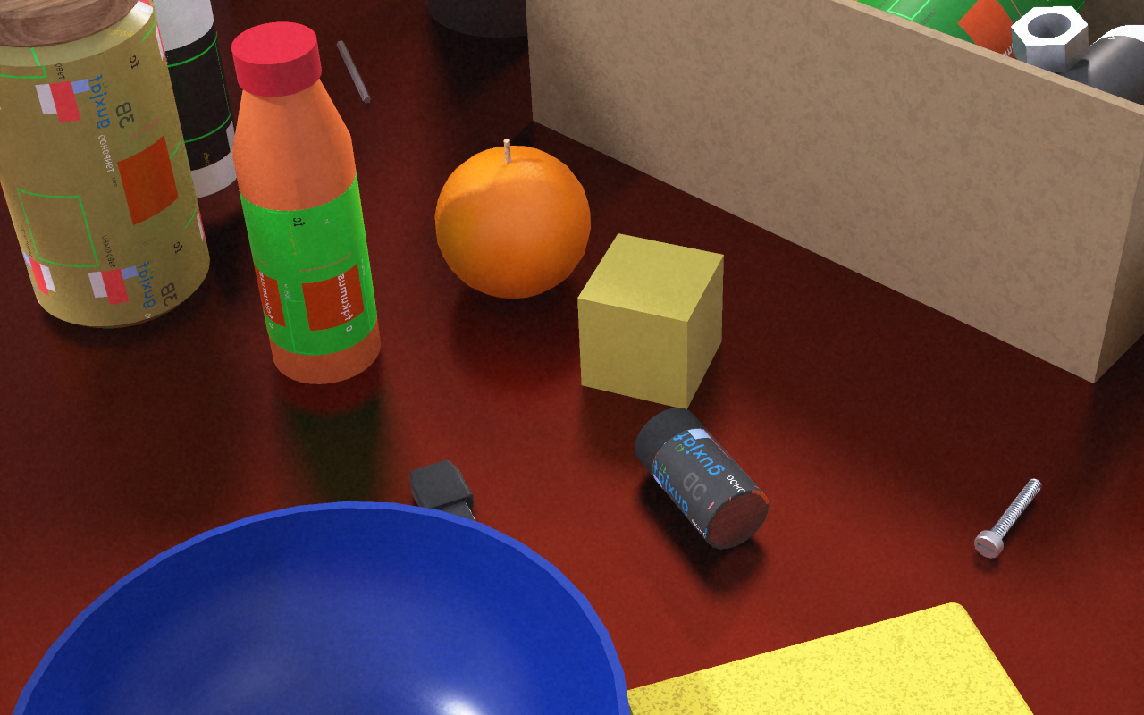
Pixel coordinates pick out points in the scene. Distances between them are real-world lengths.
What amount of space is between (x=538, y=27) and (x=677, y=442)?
259 millimetres

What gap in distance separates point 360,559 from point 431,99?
34.8 cm

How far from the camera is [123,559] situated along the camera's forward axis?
59.5 centimetres

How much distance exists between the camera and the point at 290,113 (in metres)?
0.593

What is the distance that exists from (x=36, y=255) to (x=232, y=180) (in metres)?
0.125

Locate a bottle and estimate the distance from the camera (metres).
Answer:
[302, 208], 0.610 metres

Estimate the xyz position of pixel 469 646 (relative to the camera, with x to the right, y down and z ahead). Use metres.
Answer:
(-0.032, 0.091, 0.529)

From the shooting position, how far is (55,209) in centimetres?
65.1

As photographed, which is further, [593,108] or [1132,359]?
[593,108]

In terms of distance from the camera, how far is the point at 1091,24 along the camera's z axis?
0.795 m

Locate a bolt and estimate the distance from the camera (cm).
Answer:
[995,536], 57.5 cm

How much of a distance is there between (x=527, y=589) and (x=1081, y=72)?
0.318 meters

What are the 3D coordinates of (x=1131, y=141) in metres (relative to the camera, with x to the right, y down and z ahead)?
(0.194, -0.075, 0.580)

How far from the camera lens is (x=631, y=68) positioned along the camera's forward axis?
74.0 centimetres

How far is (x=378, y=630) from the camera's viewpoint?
0.537 metres

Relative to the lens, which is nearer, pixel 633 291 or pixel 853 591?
pixel 853 591

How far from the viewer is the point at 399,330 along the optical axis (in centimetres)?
68.8

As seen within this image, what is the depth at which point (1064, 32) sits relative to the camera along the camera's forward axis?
0.674m
